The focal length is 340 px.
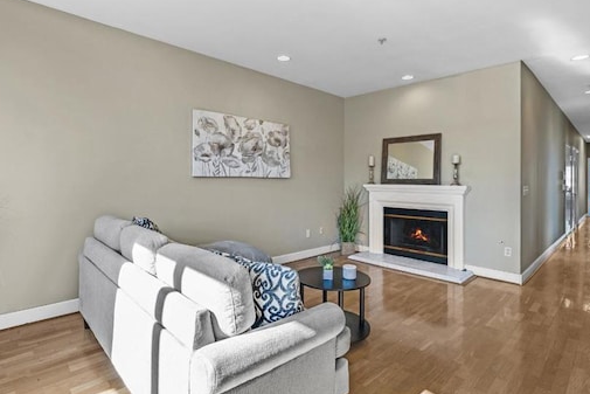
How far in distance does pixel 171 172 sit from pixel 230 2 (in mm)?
1777

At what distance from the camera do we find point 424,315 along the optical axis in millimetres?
3223

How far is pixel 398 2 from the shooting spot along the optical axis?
8.93 ft

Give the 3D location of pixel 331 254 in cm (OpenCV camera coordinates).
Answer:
(56, 89, 550)

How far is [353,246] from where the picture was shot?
554cm

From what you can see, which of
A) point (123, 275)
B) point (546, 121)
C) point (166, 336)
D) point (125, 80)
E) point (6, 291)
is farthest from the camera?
point (546, 121)

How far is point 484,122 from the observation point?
434cm

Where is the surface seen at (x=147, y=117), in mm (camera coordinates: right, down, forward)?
(-1491, -807, 3366)

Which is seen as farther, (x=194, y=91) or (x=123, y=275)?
(x=194, y=91)

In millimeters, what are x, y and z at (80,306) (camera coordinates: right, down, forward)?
(-1761, 893, 2784)

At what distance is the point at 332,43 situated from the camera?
3535 millimetres

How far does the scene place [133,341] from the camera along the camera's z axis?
5.71 ft

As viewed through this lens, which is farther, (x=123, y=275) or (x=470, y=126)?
(x=470, y=126)

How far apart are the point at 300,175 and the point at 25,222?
3.31m

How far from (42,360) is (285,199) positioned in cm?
318

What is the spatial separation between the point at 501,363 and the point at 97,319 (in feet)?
8.89

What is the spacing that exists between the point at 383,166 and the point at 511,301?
2.42 metres

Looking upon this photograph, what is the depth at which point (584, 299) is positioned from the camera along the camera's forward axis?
12.1 ft

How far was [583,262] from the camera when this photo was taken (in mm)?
5284

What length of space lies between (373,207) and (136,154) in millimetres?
3550

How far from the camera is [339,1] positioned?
8.83 feet

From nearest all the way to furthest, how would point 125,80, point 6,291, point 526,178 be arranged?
point 6,291 < point 125,80 < point 526,178
